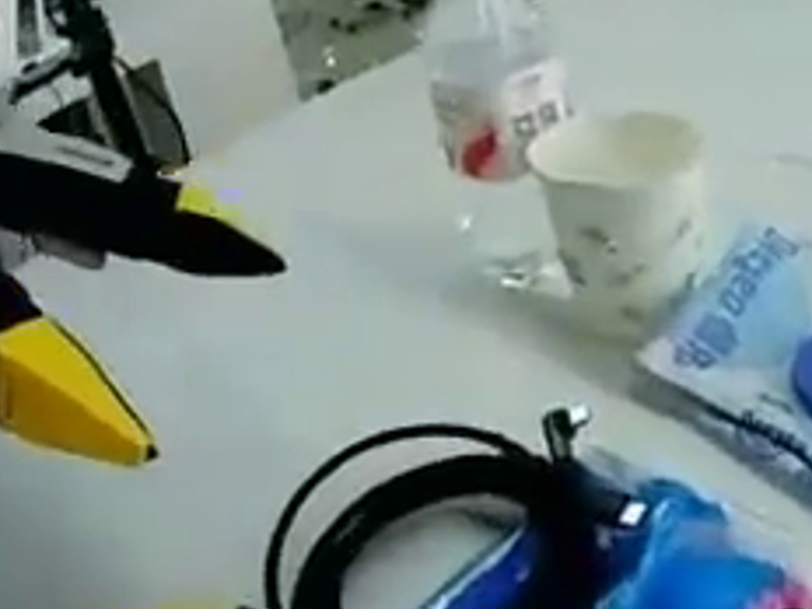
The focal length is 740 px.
To check whether a tray fits between them, you run a ruler from the bottle at column 491, row 61 toward the paper cup. Which way in the picture does it point, left or right?
Right.

If you cut out the paper cup and the bottle at column 491, row 61 and pasted them in a row reversing their left-to-right order, which would be leftmost, the bottle at column 491, row 61 or the paper cup?
The paper cup.

